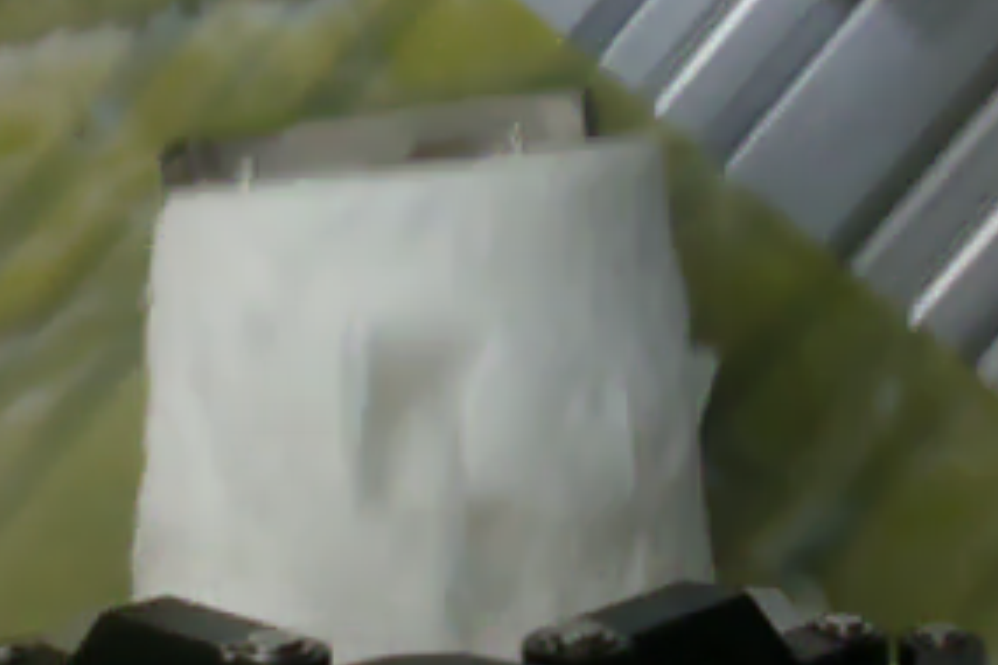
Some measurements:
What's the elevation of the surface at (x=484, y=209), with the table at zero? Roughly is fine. approx. 110 millimeters
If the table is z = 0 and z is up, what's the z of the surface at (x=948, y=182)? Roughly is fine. approx. 0 millimeters
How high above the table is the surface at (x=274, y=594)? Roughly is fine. approx. 108 millimeters
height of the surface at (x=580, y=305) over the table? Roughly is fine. approx. 106 millimeters
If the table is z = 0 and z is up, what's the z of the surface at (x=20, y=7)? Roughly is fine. approx. 0 millimeters
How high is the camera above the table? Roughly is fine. approx. 373 millimeters
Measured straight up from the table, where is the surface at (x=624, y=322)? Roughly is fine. approx. 101 millimeters
